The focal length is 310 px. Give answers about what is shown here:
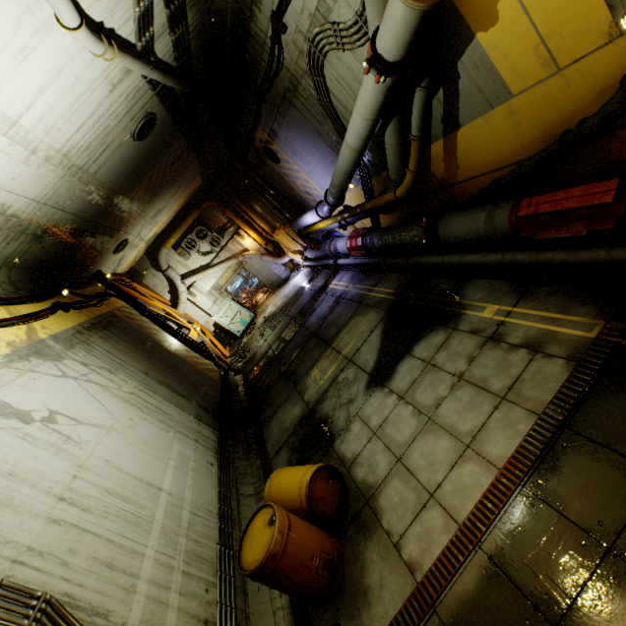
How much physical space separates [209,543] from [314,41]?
30.2 feet

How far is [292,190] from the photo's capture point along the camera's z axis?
14181 millimetres

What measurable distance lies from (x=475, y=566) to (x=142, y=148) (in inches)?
433

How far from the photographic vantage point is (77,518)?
3827 mm

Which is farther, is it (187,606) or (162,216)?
(162,216)

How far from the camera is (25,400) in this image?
4.83m

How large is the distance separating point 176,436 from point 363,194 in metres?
8.50

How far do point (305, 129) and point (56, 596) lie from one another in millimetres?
10478

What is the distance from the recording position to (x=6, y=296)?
6.95 m

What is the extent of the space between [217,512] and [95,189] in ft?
26.9

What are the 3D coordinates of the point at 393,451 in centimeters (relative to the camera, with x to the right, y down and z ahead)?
(121, 209, 476)

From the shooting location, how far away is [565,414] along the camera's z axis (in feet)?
10.9

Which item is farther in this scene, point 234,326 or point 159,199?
point 234,326

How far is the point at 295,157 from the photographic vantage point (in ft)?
36.9

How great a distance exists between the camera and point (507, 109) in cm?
490

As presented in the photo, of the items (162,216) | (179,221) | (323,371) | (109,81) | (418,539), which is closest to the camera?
(418,539)

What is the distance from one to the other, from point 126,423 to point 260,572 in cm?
392

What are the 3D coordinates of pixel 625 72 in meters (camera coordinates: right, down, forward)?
(3.62, -2.79, 3.65)

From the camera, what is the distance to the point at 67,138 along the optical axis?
591 centimetres

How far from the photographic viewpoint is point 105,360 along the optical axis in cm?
753

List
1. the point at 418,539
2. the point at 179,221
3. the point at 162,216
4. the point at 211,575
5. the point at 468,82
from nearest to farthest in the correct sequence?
the point at 418,539, the point at 211,575, the point at 468,82, the point at 162,216, the point at 179,221

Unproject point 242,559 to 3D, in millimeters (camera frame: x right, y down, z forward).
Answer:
(-879, 3083, 3930)

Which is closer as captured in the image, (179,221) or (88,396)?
(88,396)
